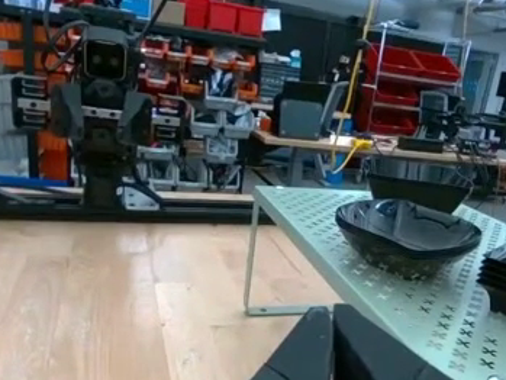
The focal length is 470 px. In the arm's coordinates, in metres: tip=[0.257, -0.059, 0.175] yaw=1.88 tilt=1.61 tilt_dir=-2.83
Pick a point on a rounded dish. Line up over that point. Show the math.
Rounded dish: at (408, 234)
Going straight down, the gripper lands: below the picture
Offset right in the picture ≈ 0.069 m
Offset up in the picture ≈ 0.174 m
Picture right, in the arm's axes = (cos(yaw), sin(yaw)) = (cos(1.88), sin(1.88)) = (-0.304, 0.953)
Picture up, in the arm's axes = (-sin(yaw), cos(yaw)) = (-0.953, -0.304)
Move = offset right × picture right + offset up × picture up = 0.069 × (-0.304, 0.953) + 0.174 × (-0.953, -0.304) = (-0.187, 0.013) m
Goal = tip + move = (0.257, -0.059) + (-0.187, 0.013) = (0.070, -0.046) m
Length of the move = √((-0.187)² + 0.013²) = 0.187 m
Lined up before the move (within 0.02 m)? 0.187 ≥ 0.02, so no
